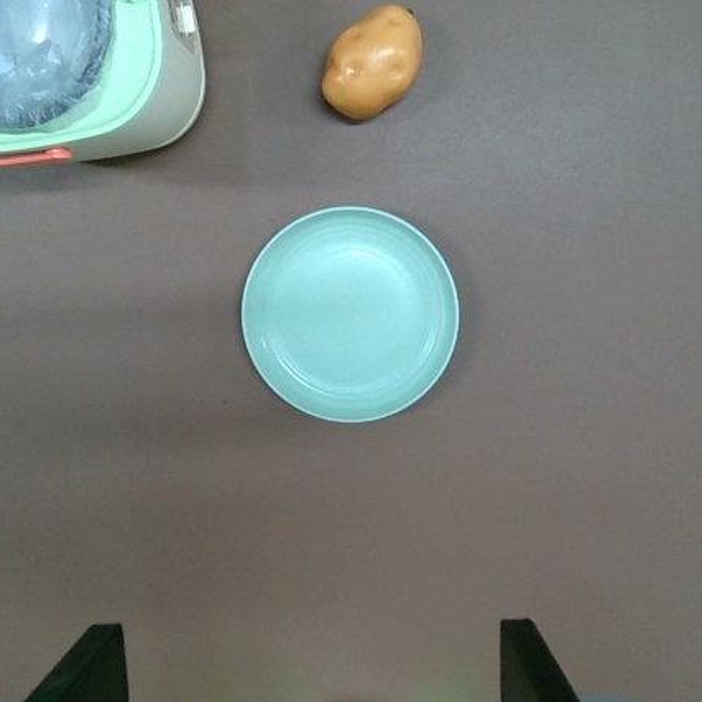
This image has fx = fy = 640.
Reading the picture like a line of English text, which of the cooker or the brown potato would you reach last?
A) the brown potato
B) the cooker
A
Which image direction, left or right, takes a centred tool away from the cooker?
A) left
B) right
B
